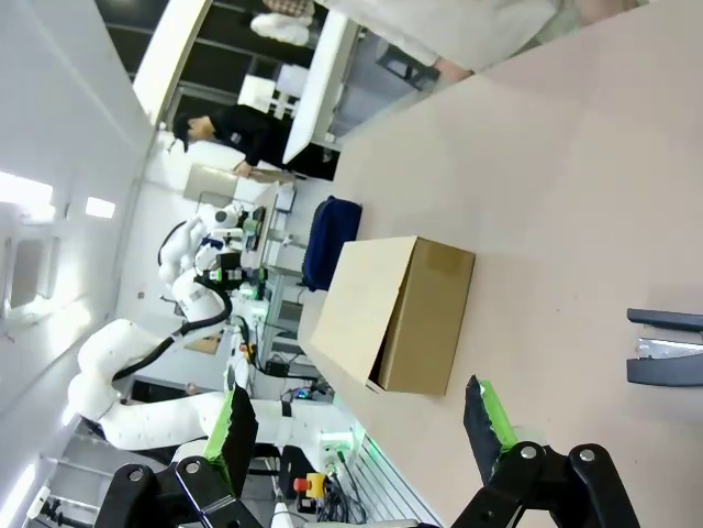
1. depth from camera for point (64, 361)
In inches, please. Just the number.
125
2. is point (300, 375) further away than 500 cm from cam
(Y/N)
N
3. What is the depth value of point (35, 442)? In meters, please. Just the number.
2.41
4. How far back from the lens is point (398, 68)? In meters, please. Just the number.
2.57
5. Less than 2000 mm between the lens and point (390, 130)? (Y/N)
Y
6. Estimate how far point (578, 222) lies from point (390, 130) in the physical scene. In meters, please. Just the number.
0.57
